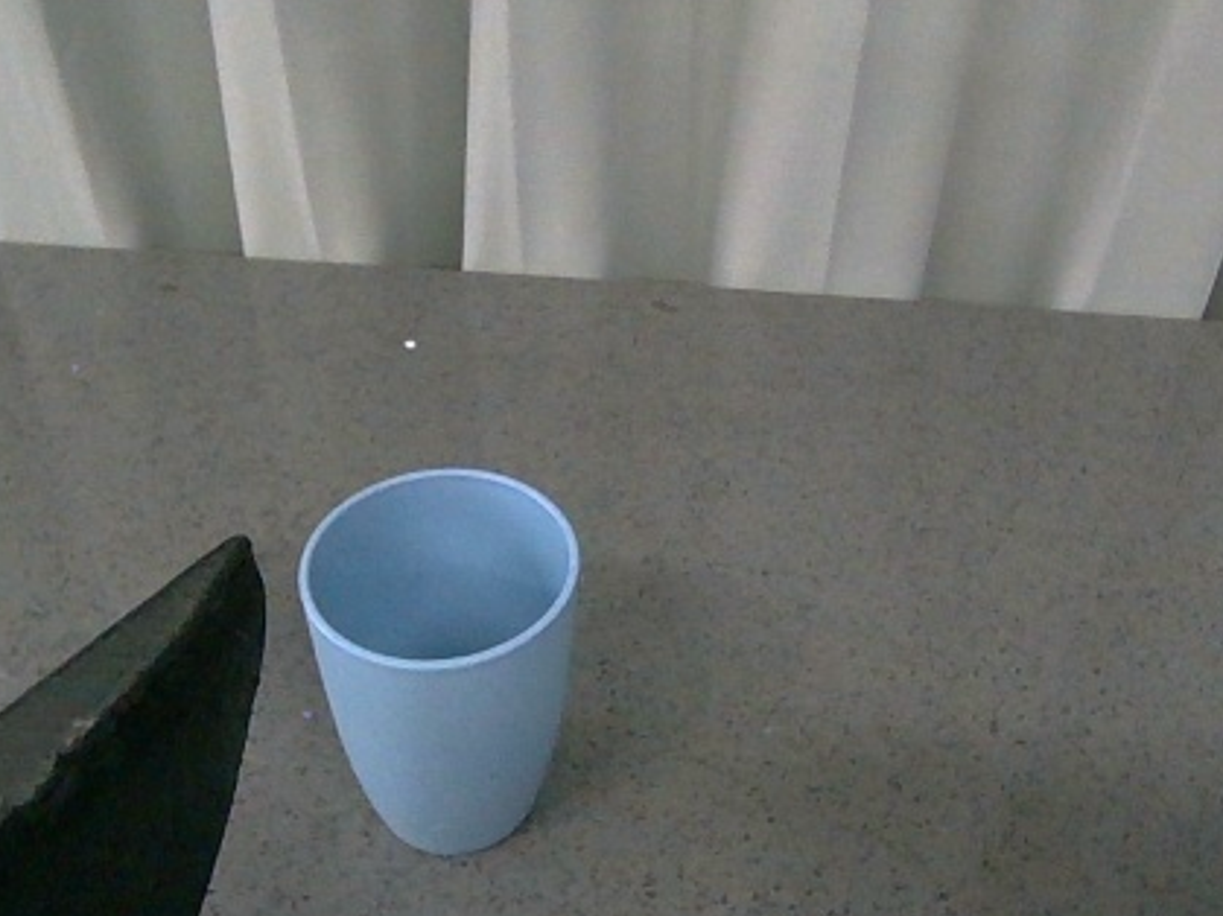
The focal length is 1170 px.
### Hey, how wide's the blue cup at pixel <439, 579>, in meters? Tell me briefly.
The span of the blue cup at pixel <439, 579> from edge to edge is 0.07m.

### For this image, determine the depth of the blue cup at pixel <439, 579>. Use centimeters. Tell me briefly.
The estimated depth of the blue cup at pixel <439, 579> from the camera is 38cm.

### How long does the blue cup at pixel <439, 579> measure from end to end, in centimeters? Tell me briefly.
End to end, the blue cup at pixel <439, 579> spans about 12cm.

